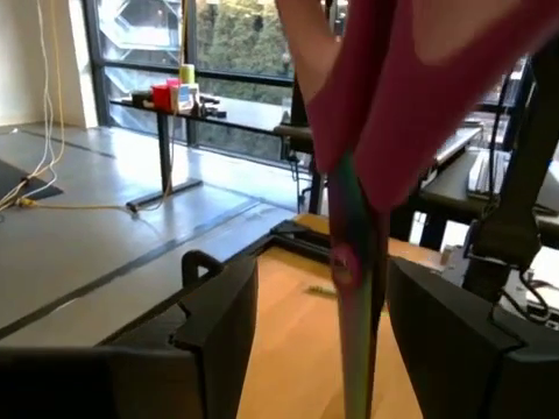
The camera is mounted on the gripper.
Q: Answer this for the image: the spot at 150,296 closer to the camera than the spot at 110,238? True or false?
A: True
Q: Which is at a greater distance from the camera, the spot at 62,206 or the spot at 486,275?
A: spot at 62,206
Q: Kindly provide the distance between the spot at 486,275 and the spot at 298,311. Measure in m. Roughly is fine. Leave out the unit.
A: 0.3
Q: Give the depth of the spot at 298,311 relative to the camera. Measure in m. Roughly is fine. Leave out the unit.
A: 0.5
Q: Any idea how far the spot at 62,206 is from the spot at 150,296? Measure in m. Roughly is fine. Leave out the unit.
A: 1.4
